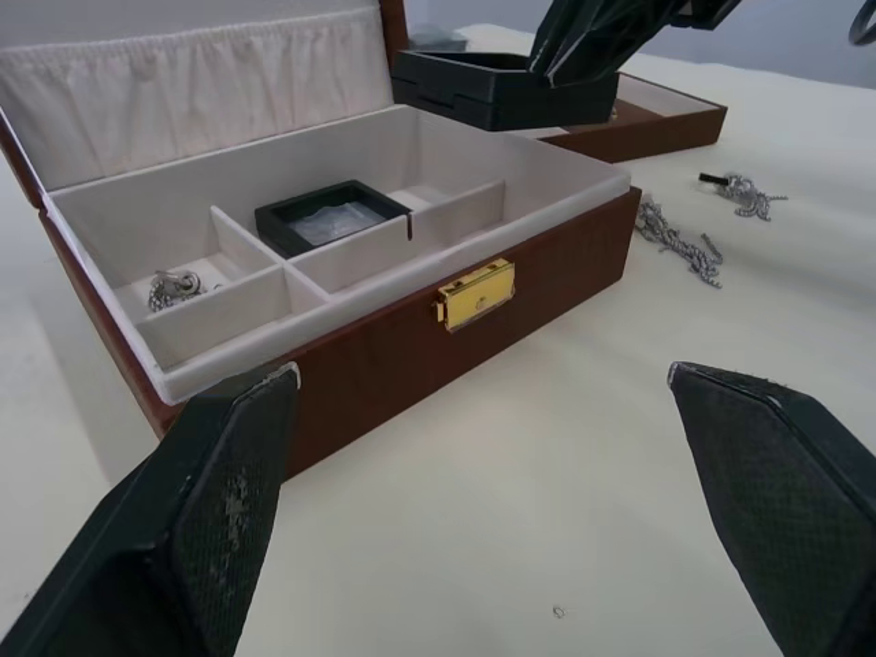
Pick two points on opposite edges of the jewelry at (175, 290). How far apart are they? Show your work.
Real size: about 2.6 cm
Opposite edges: (149, 291), (202, 289)
Apparent size = sqrt((202 - 149)^2 + (291 - 289)^2) = 53 px
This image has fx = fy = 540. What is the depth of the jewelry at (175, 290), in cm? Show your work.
Distance from the camera = focal length * real size / apparent size = 540 * 2.6 / 53 = 26.5 cm
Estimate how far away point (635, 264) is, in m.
0.296
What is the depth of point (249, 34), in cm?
29.8
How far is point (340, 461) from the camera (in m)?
0.194
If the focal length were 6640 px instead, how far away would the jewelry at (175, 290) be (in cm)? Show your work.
Distance from the camera = focal length * real size / apparent size = 6640 * 2.6 / 53 = 325.7 cm
